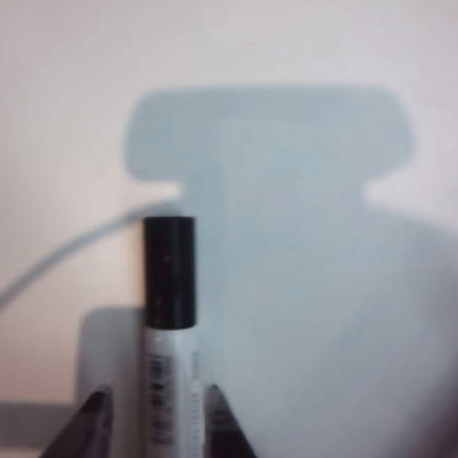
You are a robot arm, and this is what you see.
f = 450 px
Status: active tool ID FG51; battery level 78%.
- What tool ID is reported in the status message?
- The reported tool ID is FG51.
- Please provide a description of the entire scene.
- A cylindrical object with a dark cap and a pale, barcoded body stands upright between two dark, pointed gripper fingers. Behind it is a plain, light surface on which broad, soft-edged grey shadows are cast. The image is somewhat blurry.
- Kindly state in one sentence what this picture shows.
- The picture shows a marker-like object between the tips of a gripper, set against a pale surface covered largely by shadows.
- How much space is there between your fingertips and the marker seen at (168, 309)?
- 3 cm
